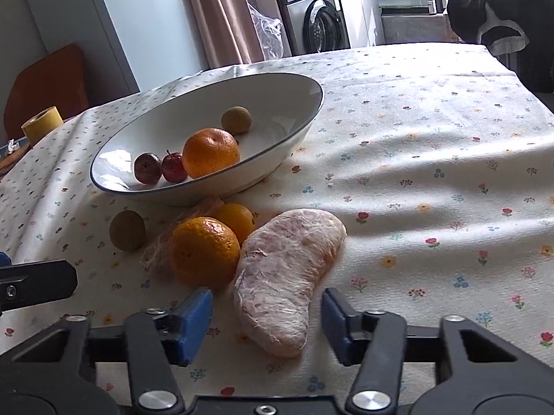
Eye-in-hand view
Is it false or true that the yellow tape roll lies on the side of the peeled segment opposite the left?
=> false
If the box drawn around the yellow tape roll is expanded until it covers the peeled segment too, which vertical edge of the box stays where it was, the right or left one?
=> left
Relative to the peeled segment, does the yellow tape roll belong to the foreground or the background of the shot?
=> the background
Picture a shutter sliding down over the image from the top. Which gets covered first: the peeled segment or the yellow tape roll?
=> the yellow tape roll
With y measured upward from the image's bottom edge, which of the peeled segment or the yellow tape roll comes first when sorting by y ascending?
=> the peeled segment
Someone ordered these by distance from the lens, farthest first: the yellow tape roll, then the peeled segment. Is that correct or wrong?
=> correct
